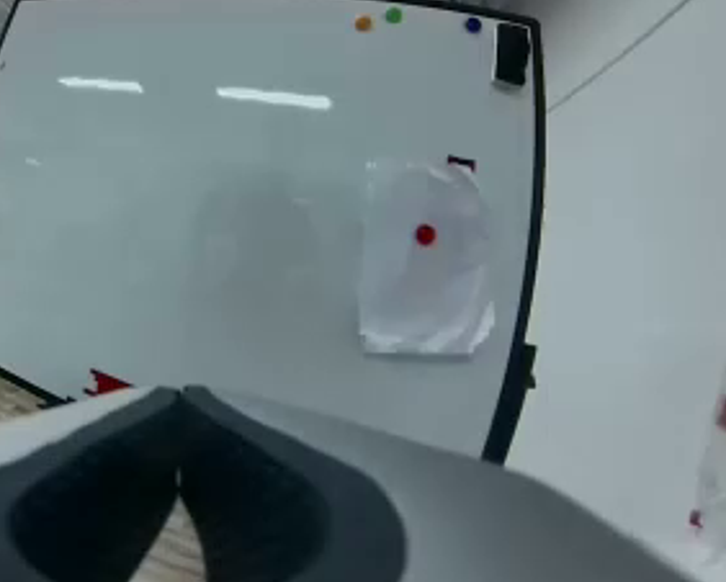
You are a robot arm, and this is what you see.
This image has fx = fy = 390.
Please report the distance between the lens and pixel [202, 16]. Somewhere near 23.4 inches.
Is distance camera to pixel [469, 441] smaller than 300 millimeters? nope
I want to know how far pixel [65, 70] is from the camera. About 21.9 inches from the camera.
